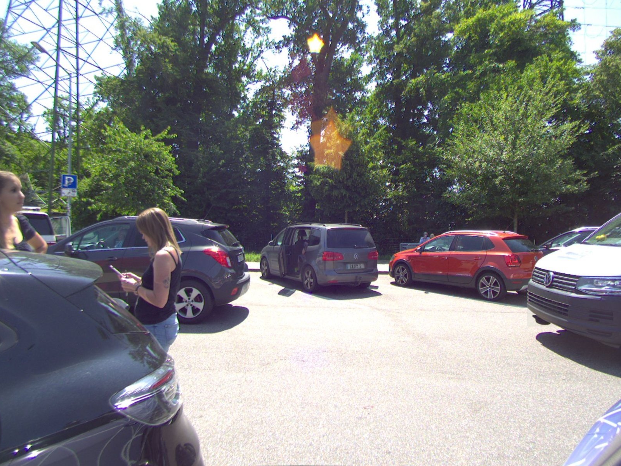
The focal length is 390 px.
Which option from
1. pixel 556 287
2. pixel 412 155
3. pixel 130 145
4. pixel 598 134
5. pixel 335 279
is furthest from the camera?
pixel 412 155

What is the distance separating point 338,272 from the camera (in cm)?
873

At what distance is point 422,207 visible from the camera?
24.9 metres

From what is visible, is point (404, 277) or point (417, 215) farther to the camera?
point (417, 215)

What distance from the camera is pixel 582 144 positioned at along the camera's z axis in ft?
70.8

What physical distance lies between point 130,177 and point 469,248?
50.3 ft

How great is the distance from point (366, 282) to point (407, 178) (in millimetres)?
16484

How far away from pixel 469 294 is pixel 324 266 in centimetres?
338

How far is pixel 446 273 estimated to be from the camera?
927 cm

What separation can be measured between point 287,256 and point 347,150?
1049cm

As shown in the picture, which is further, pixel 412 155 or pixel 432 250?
pixel 412 155

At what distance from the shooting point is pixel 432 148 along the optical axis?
24.9 m

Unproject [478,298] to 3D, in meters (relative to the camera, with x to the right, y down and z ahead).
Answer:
(3.64, 1.36, 8.45)

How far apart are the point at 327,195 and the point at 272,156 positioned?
27.6 ft

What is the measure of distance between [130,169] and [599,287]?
58.6ft

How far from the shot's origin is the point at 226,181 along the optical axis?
88.7 feet

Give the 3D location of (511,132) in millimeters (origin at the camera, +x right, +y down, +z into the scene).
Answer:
(9055, -4368, 17498)

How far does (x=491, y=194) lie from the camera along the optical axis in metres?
18.2

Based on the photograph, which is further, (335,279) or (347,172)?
(347,172)

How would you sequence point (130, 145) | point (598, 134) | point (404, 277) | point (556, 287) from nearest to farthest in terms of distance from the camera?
point (556, 287) < point (404, 277) < point (130, 145) < point (598, 134)

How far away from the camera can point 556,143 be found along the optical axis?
52.6ft

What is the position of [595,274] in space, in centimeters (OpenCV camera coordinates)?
(333, 46, 458)

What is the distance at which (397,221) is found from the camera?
2564cm
